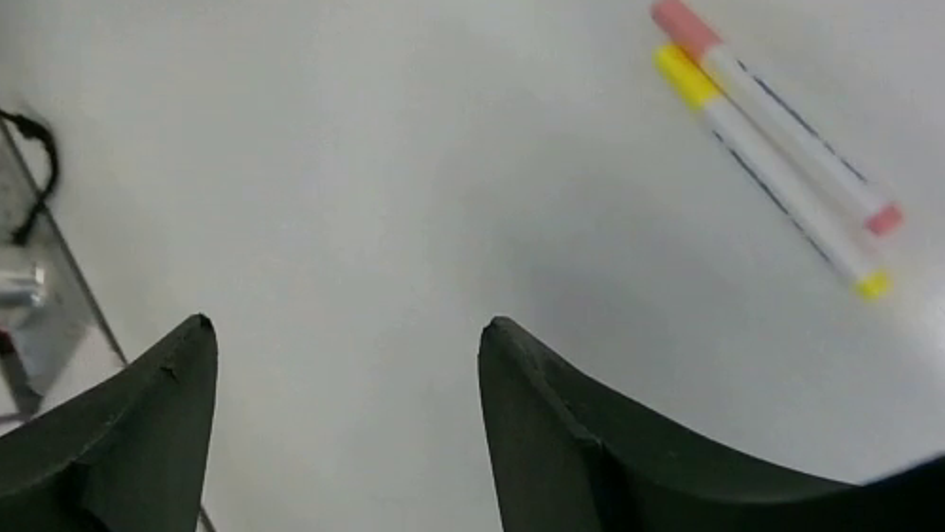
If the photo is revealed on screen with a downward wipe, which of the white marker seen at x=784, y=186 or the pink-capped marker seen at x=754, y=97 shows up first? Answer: the pink-capped marker
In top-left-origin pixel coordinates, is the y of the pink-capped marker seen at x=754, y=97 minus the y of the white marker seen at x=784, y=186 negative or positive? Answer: negative
